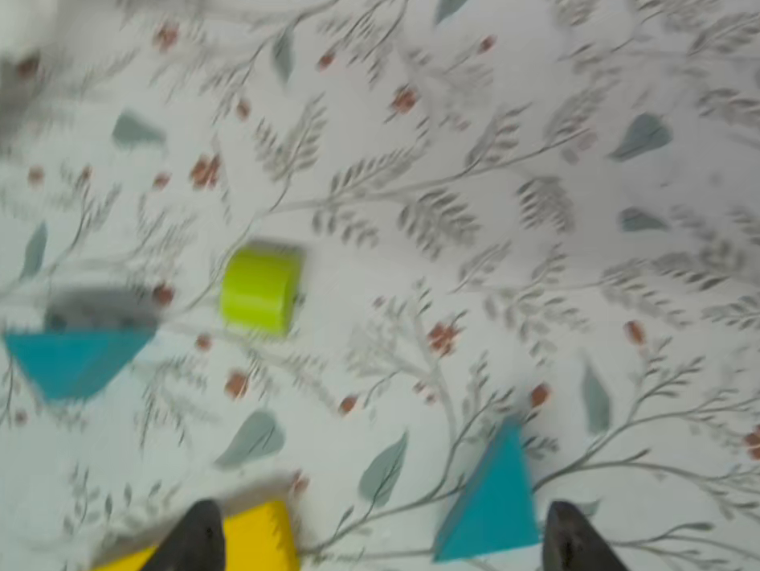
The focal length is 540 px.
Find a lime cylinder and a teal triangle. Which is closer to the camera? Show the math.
Lime cylinder: pixel (260, 289), depth ≈ 24.1 cm
Teal triangle: pixel (492, 502), depth ≈ 20.3 cm
Comparison: 20.3 < 24.1
Answer: teal triangle
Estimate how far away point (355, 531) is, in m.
0.230
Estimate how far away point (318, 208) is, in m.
0.268
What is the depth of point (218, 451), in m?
0.243
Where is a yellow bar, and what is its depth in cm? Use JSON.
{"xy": [263, 552], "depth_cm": 21.6}
